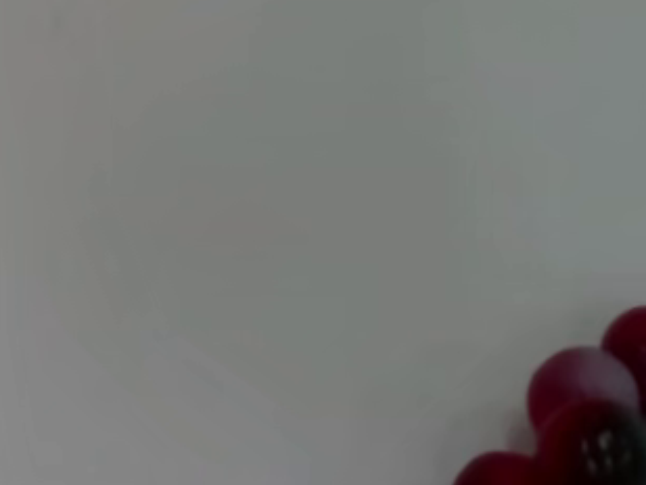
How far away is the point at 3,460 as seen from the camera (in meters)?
0.24

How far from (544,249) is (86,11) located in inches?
4.57

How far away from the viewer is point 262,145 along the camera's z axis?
27.1cm

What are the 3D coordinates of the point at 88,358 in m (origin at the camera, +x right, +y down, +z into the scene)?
(-0.046, 0.023, 0.247)

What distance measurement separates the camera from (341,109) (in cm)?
27.6

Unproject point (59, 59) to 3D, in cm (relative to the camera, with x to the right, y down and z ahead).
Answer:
(-5.8, -4.0, 28.3)

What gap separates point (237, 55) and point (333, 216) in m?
0.05

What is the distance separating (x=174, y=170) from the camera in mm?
269

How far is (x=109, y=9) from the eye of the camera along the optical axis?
11.42 inches

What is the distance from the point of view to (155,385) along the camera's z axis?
24.4cm

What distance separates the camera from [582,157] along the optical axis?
26.9 cm

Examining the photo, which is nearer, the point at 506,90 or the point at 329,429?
the point at 329,429

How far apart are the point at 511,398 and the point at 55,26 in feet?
0.43

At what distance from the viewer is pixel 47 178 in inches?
10.55

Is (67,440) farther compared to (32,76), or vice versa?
(32,76)

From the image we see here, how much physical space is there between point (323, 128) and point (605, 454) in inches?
4.12

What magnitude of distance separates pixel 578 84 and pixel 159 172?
9.2cm

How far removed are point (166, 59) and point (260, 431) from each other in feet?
0.30

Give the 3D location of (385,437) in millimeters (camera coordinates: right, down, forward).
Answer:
(12, 37, 238)

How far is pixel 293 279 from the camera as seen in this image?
0.26 metres

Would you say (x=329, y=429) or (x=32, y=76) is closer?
(x=329, y=429)
